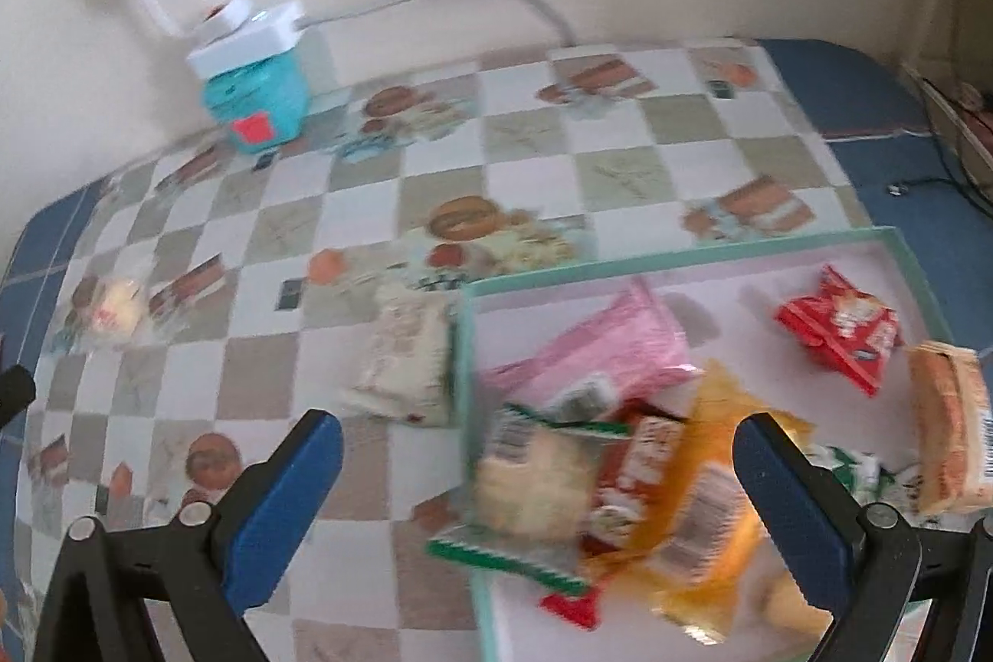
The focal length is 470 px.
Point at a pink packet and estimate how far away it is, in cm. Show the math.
Pixel: (630, 349)
Opposite edges: (567, 330), (618, 410)
Apparent span = sqrt((618 - 567)^2 + (410 - 330)^2) = 95 px
Real span ≈ 4.5 cm
Distance from the camera = focal length * real span / apparent span = 470 * 4.5 / 95 = 22.3 cm
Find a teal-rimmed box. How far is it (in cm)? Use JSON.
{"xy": [889, 238], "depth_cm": 25.9}
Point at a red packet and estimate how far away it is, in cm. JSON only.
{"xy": [851, 332], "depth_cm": 21.0}
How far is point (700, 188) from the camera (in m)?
0.321
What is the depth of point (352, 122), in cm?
40.4
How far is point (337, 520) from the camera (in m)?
0.219
